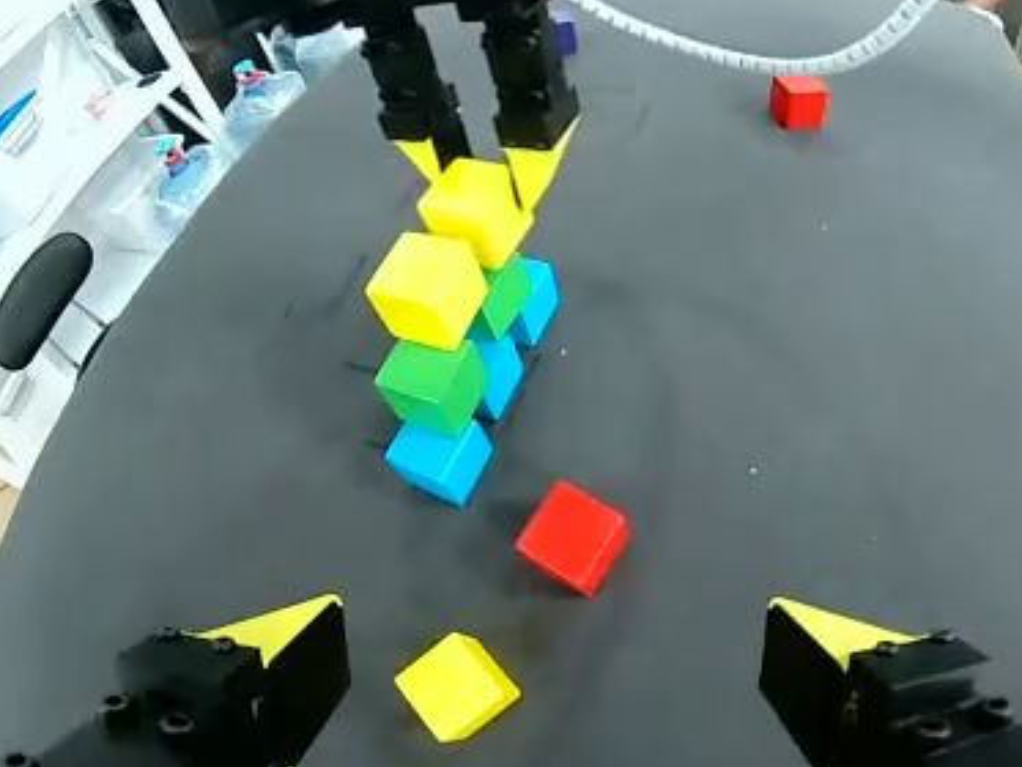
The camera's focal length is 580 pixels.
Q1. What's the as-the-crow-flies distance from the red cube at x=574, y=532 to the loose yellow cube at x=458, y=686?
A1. It comes to 0.070 meters.

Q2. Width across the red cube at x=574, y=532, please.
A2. Approximately 0.036 meters.

